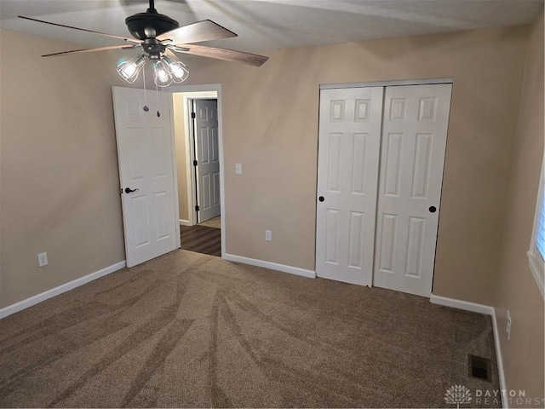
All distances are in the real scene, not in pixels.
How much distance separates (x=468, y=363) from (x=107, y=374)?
244 centimetres

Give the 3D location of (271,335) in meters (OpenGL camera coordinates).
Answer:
(-0.01, -1.02, -2.79)

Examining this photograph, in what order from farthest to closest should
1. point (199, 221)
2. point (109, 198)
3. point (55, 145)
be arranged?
point (199, 221) > point (109, 198) > point (55, 145)

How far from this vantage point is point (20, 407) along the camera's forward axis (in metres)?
2.07

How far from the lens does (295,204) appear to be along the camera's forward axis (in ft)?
12.6

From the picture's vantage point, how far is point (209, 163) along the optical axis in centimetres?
605

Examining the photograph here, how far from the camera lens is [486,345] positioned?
2.66 meters

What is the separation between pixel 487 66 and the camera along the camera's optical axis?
9.21 feet

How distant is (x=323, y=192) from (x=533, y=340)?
7.55 ft

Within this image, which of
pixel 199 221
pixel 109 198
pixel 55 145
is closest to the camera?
pixel 55 145

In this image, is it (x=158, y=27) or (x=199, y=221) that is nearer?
(x=158, y=27)

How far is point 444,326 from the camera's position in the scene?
9.57 feet

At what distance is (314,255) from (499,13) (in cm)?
258

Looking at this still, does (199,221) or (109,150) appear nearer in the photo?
(109,150)

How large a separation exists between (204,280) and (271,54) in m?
2.45

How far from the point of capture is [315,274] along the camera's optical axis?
12.7 ft

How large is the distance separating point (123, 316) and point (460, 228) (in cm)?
301

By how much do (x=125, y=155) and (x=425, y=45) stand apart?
3132 millimetres

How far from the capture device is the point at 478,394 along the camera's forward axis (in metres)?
2.20

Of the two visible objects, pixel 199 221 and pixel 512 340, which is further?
pixel 199 221

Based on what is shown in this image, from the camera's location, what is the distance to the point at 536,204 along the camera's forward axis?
6.15 feet

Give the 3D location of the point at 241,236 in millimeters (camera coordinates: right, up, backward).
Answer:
(-373, -383, -4273)

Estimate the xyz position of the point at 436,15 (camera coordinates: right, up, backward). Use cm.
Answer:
(113, 130, -246)
